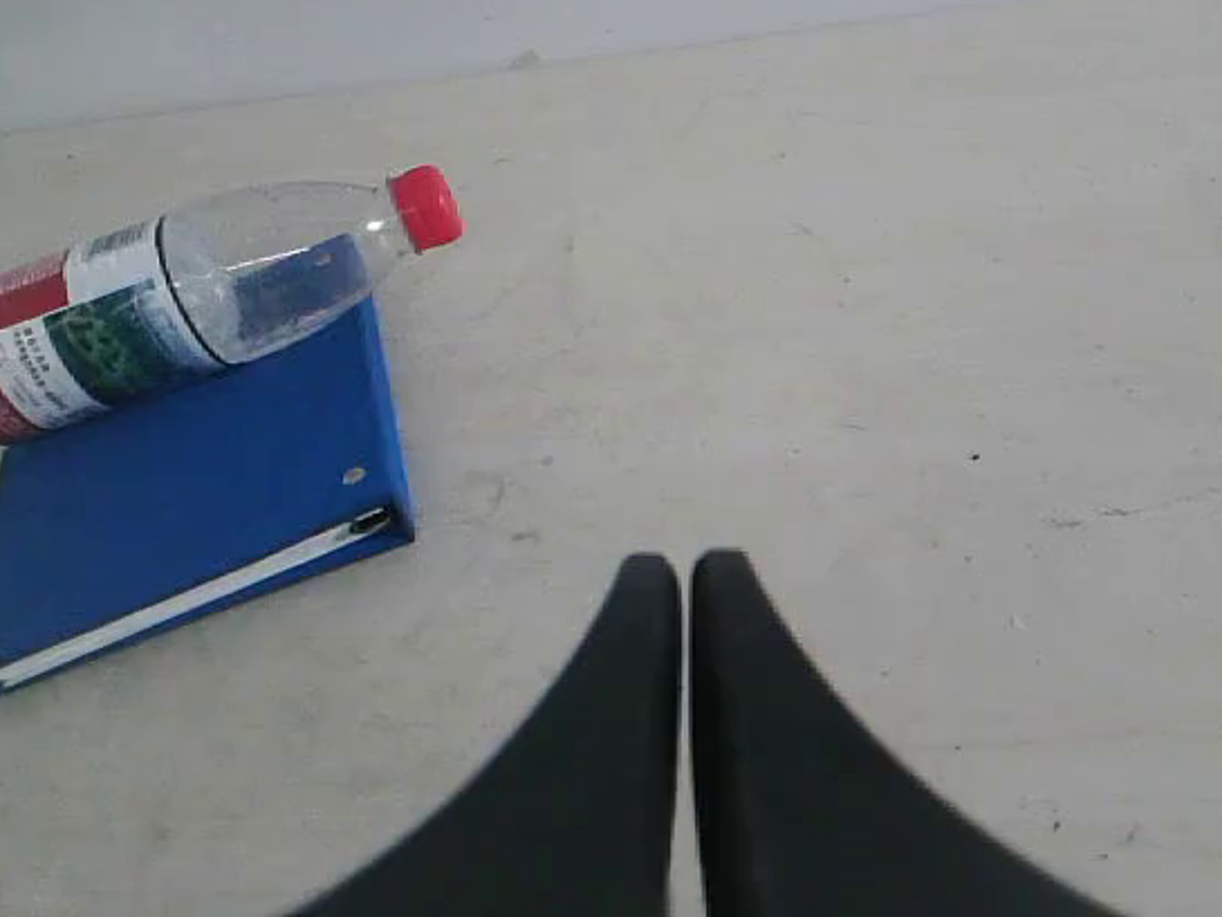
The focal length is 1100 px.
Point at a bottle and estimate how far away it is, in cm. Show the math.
Location: (209, 288)
Endpoints: (175, 212), (230, 366)
Apparent size = √((230 - 175)² + (366 - 212)²) = 164 px
Actual size ≈ 6.2 cm
Distance from the camera = focal length × actual size / apparent size = 1100 × 6.2 / 164 = 41.6 cm
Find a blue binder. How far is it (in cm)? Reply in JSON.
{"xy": [144, 519], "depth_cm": 39.0}
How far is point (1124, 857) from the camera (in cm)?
25.4
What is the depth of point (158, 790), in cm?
31.8
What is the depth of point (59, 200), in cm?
67.2
